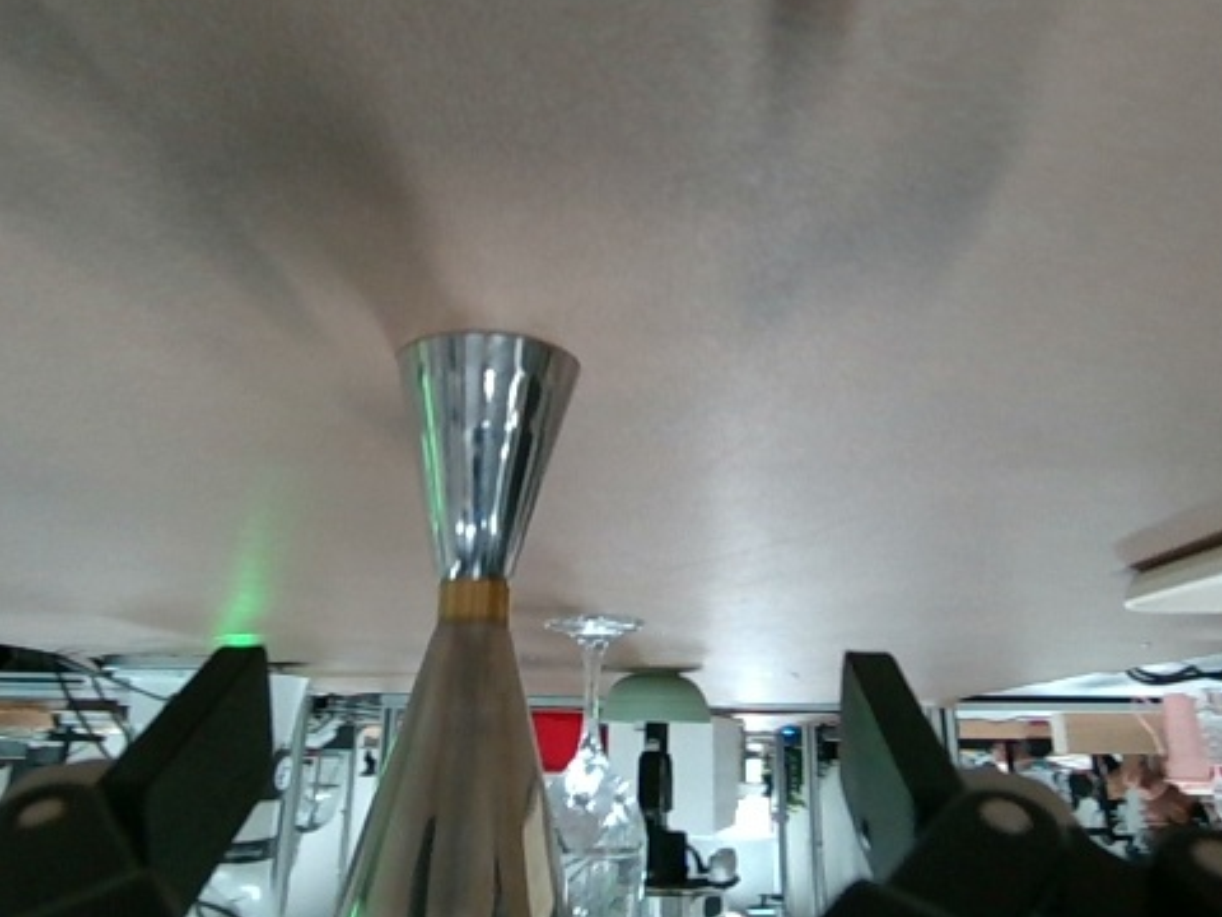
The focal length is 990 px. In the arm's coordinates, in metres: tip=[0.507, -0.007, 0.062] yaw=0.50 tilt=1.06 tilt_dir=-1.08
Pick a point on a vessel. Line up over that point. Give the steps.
Vessel: pixel (479, 457)
Where the gripper would land: (562, 312)
Error right in the picture ~ -0.017 m
Error up in the picture ~ -0.021 m
Picture right, in the arm's axes = (cos(yaw), sin(yaw)) = (cos(0.50), sin(0.50)) = (0.878, 0.479)
Picture up, in the arm's axes = (-sin(yaw), cos(yaw)) = (-0.479, 0.878)
Move = error right * picture right + error up * picture up = -0.017 * (0.878, 0.479) + (-0.021) * (-0.479, 0.878) = (-0.005, -0.027) m
New position = tip + move = (0.507, -0.007) + (-0.005, -0.027) = (0.502, -0.034) m
Length of the move = sqrt((-0.005)**2 + (-0.027)**2) = 0.027 m
Lined up before moving (within 0.02 m)? 0.027 >= 0.02, so no
